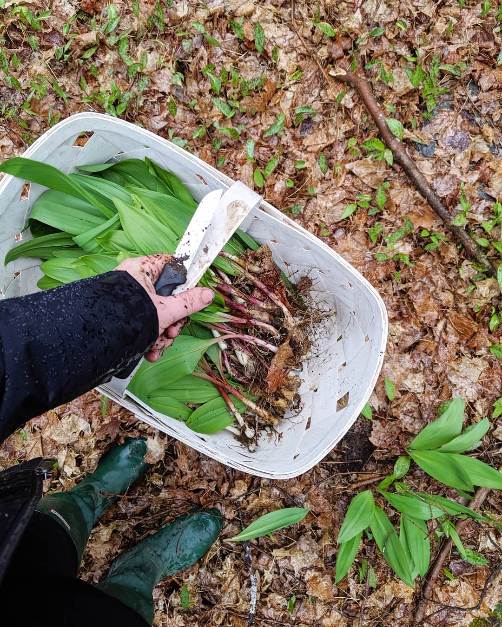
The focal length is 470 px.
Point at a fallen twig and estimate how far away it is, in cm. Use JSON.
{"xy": [412, 167], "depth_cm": 93.0}
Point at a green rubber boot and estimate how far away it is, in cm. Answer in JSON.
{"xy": [93, 490], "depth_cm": 87.7}
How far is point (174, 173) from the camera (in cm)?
84.4
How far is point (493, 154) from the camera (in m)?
0.936
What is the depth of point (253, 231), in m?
0.870
